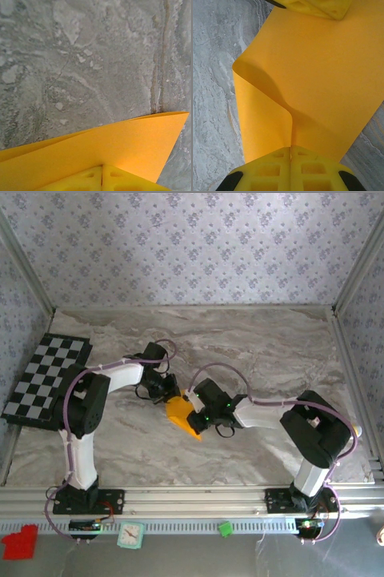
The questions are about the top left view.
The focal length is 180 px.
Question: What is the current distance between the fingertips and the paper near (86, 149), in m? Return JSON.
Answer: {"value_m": 0.025}

